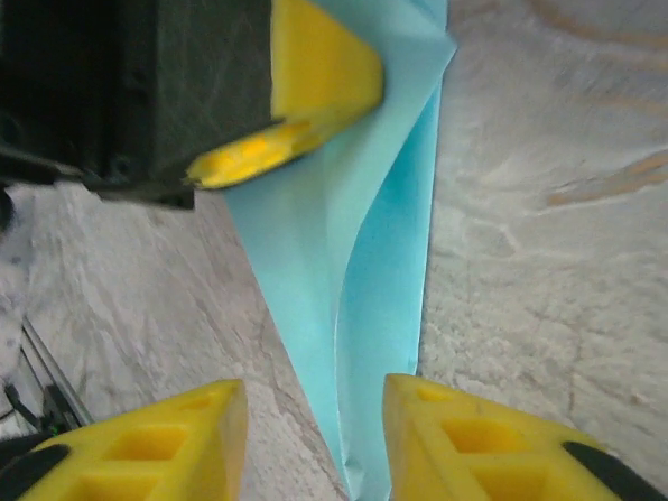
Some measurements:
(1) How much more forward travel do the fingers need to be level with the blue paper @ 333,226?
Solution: 6.2 centimeters.
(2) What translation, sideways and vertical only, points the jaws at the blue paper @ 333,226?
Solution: Right: 0.7 centimeters; up: 1.2 centimeters.
